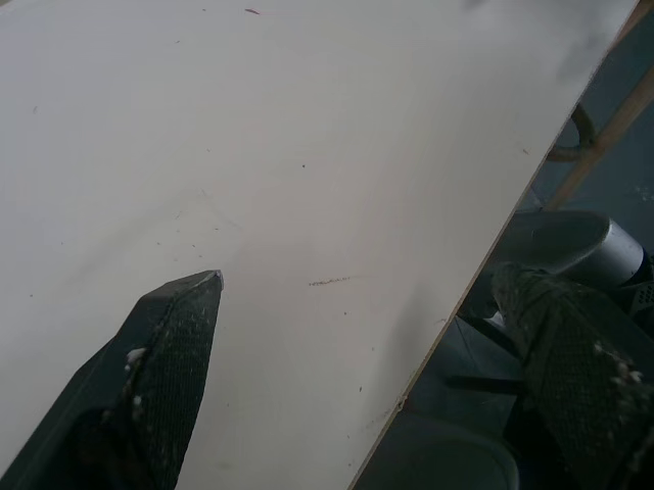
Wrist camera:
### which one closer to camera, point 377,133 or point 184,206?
point 184,206

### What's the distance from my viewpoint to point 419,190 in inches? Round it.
7 inches

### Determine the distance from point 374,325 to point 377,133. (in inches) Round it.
4 inches

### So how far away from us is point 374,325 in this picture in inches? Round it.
6 inches

